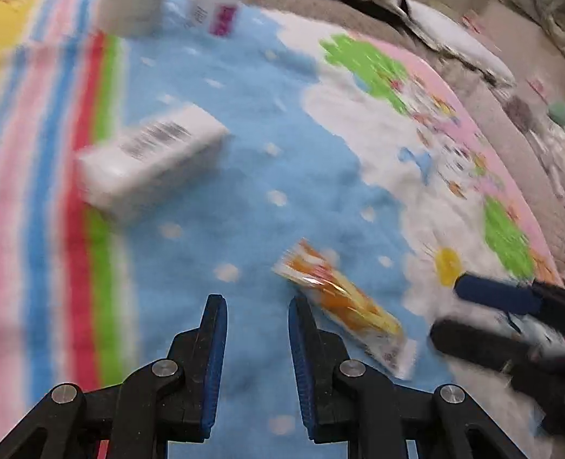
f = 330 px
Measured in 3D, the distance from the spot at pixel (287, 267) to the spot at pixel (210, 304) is 5 cm.
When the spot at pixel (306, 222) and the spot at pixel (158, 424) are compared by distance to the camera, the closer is the spot at pixel (158, 424).
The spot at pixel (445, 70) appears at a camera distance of 110 cm.
